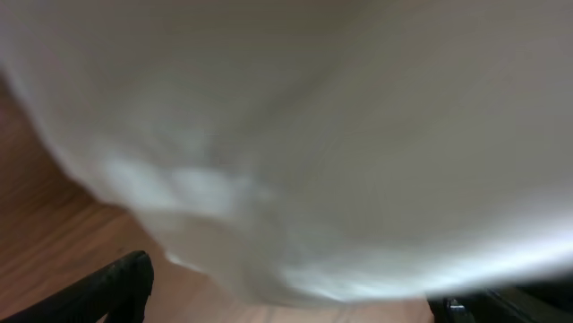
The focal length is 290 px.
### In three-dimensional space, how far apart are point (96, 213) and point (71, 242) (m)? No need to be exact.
0.04 meters

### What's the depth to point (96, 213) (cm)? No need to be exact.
32 centimeters

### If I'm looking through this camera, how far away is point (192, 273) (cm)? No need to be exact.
32 centimeters

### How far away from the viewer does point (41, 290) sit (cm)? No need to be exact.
28 centimeters

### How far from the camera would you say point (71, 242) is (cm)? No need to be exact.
30 centimeters

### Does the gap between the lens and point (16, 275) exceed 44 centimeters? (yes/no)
No

